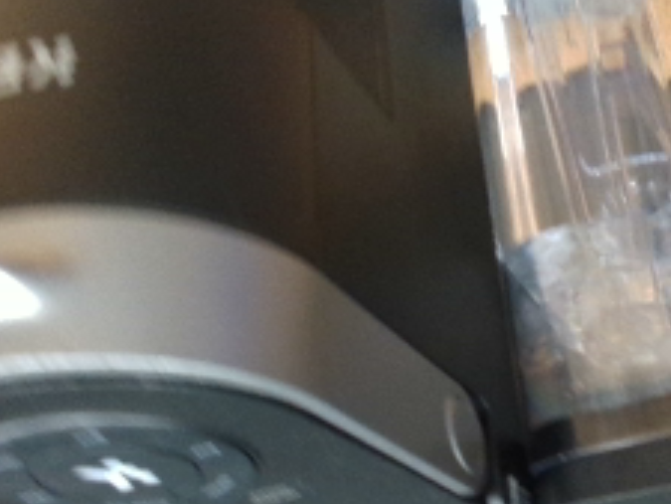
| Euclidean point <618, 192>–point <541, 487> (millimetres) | 110 |
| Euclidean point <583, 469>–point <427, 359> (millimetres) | 69 |
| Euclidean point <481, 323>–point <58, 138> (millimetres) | 159 |
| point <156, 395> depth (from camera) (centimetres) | 19 |
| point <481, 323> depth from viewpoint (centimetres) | 31 |
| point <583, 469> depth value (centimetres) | 28 |
